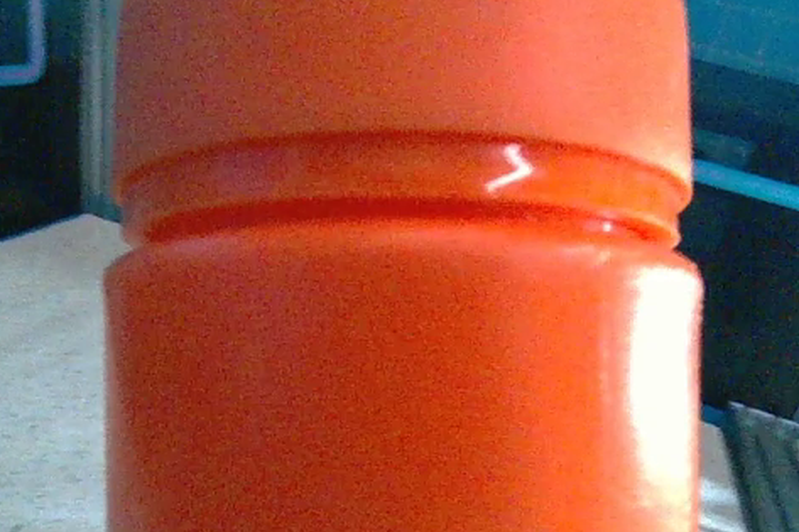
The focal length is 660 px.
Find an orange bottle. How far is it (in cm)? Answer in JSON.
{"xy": [404, 299], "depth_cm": 4.4}
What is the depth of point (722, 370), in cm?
64.4
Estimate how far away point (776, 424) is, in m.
0.632
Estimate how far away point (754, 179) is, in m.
0.574
